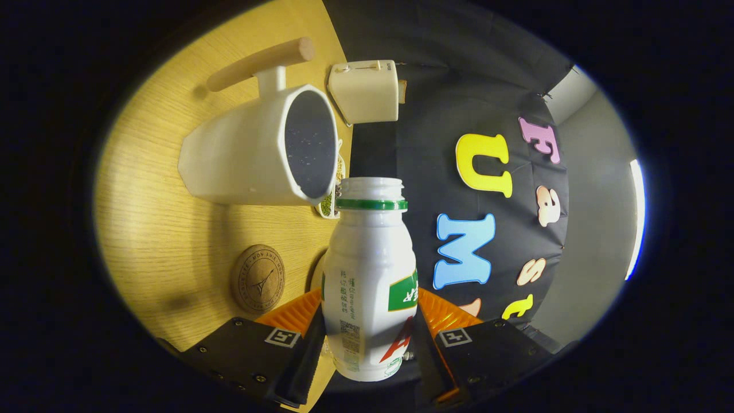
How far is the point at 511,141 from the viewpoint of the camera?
68.2 centimetres

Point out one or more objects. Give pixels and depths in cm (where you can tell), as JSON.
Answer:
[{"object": "cup", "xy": [258, 155]}, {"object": "pale wooden handle", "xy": [261, 63]}, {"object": "wooden table", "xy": [155, 230]}, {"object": "round cork coaster", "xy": [258, 278], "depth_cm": 16.7}, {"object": "small dish", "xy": [330, 203]}, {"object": "cream-coloured box-like appliance", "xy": [365, 92], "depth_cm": 33.9}]

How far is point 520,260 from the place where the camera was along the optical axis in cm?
69.3

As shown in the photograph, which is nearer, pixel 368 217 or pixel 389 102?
pixel 368 217

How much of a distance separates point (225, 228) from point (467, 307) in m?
0.966

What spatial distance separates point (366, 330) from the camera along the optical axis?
84 millimetres

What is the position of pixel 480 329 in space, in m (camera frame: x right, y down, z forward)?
(0.054, 0.066, 0.064)

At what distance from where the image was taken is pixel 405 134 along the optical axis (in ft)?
2.344

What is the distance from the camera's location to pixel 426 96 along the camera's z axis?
2.301 ft

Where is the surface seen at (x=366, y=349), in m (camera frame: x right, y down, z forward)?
(-0.003, 0.093, 0.085)

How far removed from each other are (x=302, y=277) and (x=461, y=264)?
2.206 feet

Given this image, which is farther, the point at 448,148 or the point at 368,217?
the point at 448,148

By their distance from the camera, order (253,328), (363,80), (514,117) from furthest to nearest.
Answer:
(514,117) > (363,80) > (253,328)

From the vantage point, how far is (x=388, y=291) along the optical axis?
0.085 m

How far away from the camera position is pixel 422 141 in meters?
0.711

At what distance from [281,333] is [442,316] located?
88 mm

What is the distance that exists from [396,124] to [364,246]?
0.784 meters

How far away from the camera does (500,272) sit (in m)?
0.700
